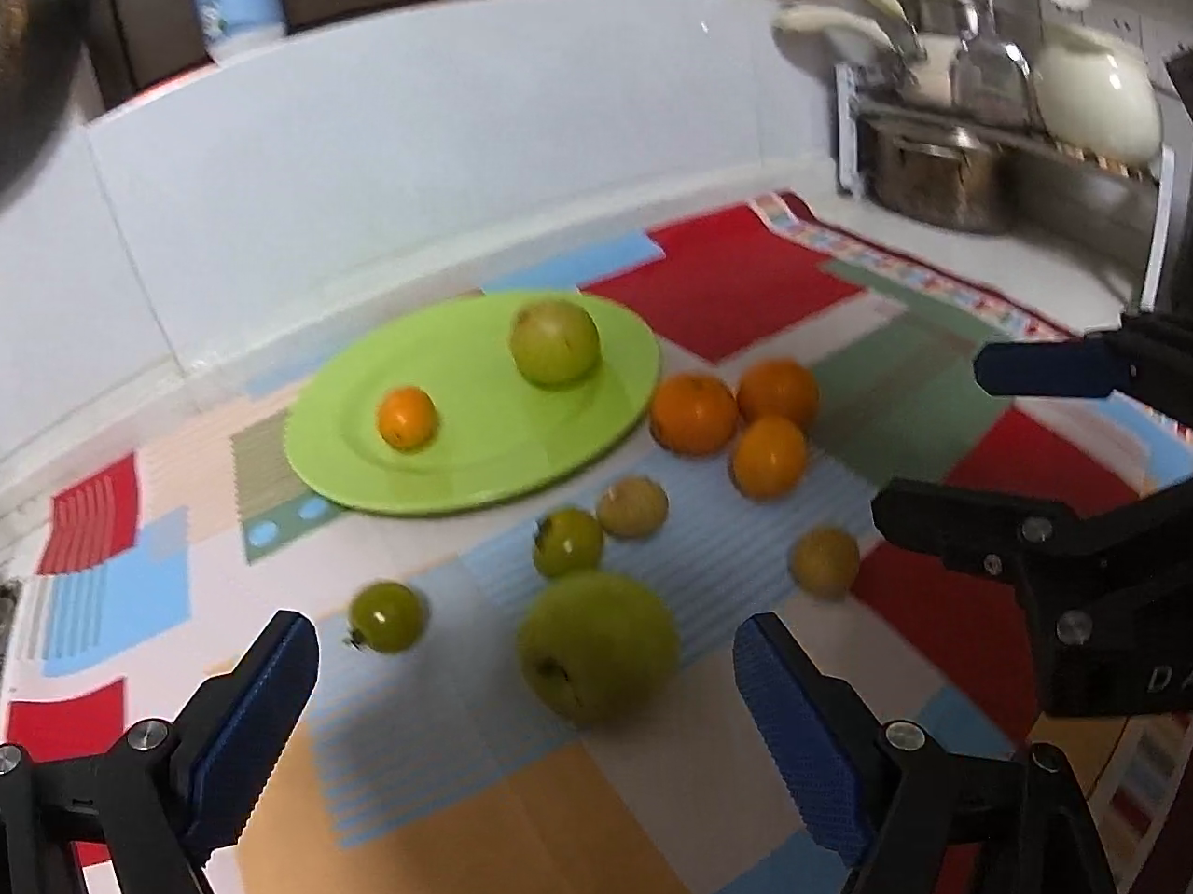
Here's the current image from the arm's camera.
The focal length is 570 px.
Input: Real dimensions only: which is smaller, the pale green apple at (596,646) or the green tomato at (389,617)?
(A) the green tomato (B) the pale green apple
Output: (A) the green tomato
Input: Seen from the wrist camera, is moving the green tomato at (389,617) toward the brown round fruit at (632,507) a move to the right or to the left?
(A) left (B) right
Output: (B) right
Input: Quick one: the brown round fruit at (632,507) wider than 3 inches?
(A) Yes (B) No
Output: (B) No
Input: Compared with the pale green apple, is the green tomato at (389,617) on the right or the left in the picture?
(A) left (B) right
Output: (A) left
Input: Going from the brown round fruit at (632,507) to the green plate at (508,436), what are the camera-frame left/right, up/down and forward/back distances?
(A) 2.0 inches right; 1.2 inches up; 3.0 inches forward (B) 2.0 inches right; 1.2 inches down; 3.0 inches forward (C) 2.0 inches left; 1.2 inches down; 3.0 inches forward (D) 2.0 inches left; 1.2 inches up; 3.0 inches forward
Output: (D) 2.0 inches left; 1.2 inches up; 3.0 inches forward
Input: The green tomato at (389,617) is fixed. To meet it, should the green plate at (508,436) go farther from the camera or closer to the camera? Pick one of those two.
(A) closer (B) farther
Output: (A) closer
